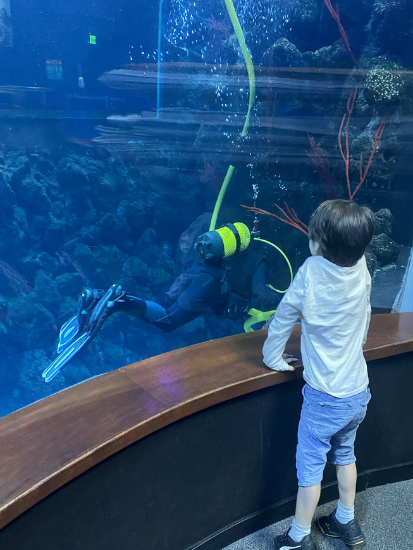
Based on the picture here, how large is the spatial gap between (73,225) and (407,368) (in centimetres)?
186

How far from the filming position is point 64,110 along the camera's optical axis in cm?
205

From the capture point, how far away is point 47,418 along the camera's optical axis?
1.08 metres

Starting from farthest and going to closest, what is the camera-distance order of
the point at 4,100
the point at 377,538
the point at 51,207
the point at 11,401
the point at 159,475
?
the point at 11,401 → the point at 51,207 → the point at 4,100 → the point at 377,538 → the point at 159,475

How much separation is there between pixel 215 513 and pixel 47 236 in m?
1.73

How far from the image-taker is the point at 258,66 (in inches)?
86.7

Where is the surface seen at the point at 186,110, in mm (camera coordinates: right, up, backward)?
(-106, 853, -2167)

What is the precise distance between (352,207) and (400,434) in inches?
44.6

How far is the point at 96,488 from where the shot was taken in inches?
40.5

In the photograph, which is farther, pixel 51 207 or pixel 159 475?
pixel 51 207

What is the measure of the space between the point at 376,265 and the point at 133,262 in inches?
61.1

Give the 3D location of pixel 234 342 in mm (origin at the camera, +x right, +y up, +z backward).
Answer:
(108, -260, -1556)

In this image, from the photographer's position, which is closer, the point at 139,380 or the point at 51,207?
the point at 139,380

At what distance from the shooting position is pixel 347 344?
1215 mm

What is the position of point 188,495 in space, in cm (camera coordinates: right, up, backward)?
(-6, -72, -130)

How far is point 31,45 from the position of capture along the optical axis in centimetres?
192

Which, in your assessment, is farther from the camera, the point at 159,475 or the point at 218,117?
the point at 218,117

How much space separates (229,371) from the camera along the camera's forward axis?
52.1 inches

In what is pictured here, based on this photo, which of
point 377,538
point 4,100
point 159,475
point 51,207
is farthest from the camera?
point 51,207

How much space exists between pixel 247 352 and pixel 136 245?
123 centimetres

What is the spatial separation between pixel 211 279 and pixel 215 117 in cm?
91

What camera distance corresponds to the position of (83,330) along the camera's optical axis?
8.72 ft

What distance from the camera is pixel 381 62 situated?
2.28 metres
